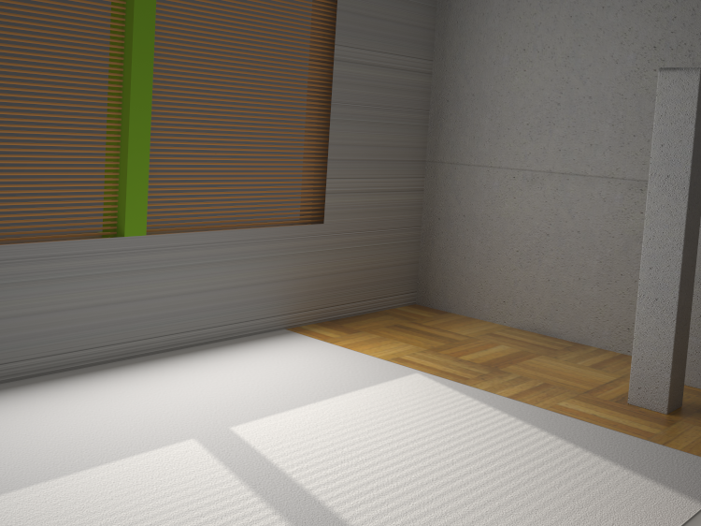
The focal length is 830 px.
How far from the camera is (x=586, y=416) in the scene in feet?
13.4

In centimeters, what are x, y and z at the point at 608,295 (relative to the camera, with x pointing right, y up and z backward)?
(163, -20, -533)

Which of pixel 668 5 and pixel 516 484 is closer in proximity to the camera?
pixel 516 484

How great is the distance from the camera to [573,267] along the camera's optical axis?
5475 mm

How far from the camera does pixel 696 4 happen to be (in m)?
4.81

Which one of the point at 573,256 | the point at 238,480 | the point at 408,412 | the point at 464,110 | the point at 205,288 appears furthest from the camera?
the point at 464,110

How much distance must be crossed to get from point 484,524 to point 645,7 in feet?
11.4

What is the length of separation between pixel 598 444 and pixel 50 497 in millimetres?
2277

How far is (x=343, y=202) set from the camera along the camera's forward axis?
555 centimetres

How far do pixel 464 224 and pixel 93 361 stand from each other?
113 inches

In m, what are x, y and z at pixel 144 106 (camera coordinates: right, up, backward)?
(-1.08, 0.82, -4.25)

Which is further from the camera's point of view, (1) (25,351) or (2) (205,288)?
(2) (205,288)

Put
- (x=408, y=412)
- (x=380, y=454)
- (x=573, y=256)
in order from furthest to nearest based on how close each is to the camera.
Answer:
(x=573, y=256) > (x=408, y=412) > (x=380, y=454)

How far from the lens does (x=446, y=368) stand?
4715 millimetres

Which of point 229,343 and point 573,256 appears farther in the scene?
point 573,256

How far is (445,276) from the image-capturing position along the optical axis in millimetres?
6151

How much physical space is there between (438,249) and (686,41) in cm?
222

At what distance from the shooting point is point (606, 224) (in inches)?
209

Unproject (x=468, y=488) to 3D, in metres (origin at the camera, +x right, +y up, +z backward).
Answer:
(0.44, -0.83, -3.18)

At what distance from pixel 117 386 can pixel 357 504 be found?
1.57 metres

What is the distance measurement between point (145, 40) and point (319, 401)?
2.04 meters

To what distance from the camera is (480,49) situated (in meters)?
5.78

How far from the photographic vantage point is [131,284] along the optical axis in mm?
4377
